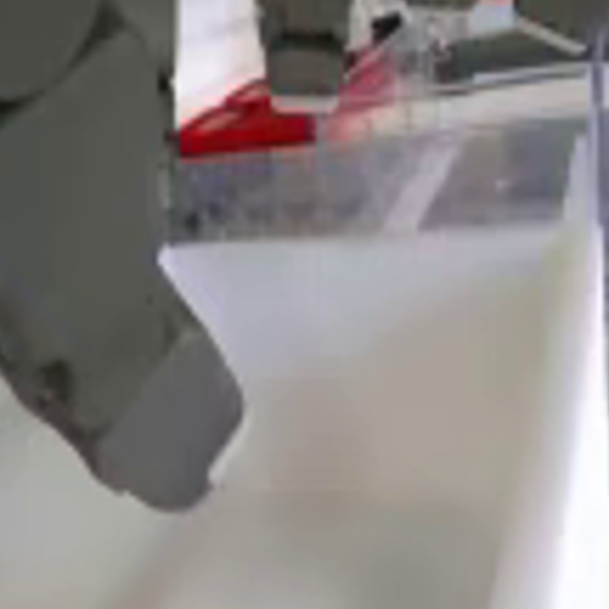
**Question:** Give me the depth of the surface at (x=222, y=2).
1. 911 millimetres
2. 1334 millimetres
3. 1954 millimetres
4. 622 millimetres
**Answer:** 2

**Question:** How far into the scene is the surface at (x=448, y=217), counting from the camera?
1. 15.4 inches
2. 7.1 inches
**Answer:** 1

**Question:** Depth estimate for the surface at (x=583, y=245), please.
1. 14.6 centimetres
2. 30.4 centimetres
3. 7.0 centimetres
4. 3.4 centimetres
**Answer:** 1

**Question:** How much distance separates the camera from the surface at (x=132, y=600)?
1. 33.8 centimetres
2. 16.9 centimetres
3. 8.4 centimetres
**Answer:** 2

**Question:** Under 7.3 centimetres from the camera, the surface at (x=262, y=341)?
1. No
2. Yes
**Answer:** 1

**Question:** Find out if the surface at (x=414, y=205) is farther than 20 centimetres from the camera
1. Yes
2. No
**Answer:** 1

